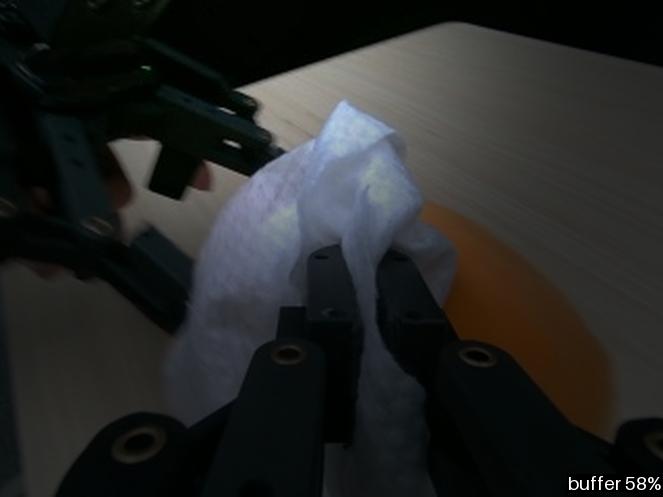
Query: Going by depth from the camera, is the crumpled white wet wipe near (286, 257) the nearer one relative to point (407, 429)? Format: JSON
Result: {"result": false}
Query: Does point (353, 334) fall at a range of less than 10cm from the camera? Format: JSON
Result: {"result": true}
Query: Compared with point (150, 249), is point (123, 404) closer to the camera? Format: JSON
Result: {"result": false}
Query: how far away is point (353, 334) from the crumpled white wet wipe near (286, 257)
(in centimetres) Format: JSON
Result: {"result_cm": 3.0}
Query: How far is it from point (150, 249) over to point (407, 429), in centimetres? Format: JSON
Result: {"result_cm": 8.9}
